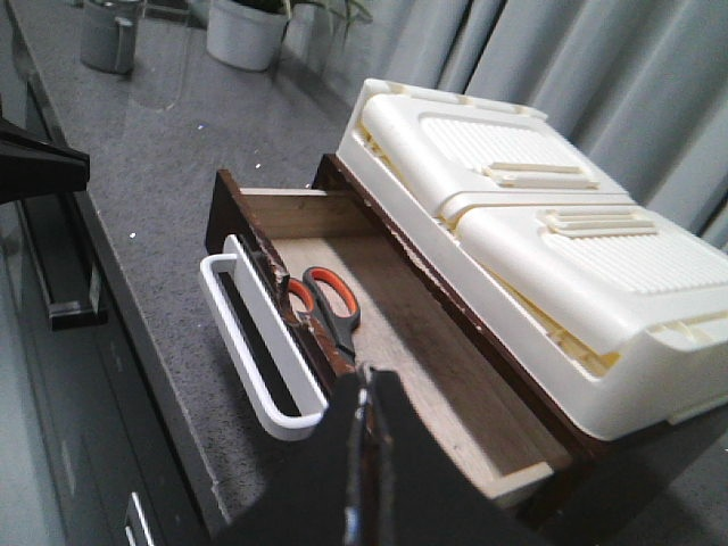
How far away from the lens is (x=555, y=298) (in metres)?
0.330

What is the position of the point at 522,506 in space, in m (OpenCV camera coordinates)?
(0.093, 0.148, 0.340)

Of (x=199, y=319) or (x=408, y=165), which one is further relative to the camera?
(x=199, y=319)

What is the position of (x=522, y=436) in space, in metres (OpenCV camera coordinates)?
(0.115, 0.130, 0.418)

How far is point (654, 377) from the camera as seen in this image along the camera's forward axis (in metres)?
0.299

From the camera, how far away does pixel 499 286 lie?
1.190ft

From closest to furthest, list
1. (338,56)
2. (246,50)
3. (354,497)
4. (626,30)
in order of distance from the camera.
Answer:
1. (354,497)
2. (626,30)
3. (246,50)
4. (338,56)

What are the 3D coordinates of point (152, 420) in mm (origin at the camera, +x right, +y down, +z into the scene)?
(-229, 169, 596)

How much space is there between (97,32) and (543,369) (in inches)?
38.17

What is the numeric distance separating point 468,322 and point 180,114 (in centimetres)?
77.4

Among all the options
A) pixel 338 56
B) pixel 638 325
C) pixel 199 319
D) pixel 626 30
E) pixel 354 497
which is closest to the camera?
pixel 354 497

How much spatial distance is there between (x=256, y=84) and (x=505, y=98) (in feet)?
1.829

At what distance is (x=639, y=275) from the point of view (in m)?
0.359

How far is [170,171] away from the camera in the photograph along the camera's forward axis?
799 mm

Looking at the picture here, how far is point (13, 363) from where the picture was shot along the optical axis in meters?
1.374

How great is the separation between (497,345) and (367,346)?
0.119m

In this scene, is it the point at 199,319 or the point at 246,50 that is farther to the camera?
the point at 246,50

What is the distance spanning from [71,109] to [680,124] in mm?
901

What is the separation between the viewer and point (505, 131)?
532 mm

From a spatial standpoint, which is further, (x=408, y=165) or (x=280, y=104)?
(x=280, y=104)

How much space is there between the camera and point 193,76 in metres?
1.135

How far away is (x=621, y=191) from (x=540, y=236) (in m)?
0.198

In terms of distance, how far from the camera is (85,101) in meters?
0.892
